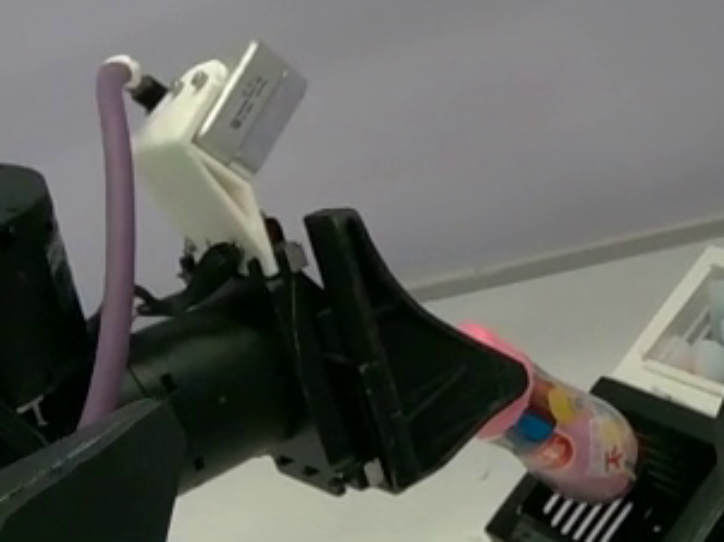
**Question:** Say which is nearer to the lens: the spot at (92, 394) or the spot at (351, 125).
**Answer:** the spot at (92, 394)

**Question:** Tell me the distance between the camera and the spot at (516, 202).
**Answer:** 0.787m

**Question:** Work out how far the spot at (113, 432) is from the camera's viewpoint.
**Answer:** 0.129m

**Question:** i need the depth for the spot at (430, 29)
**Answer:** 0.698m

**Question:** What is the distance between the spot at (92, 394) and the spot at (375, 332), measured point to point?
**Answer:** 0.093m

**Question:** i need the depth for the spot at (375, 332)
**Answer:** 0.319m

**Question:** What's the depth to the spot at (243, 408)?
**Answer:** 0.313m

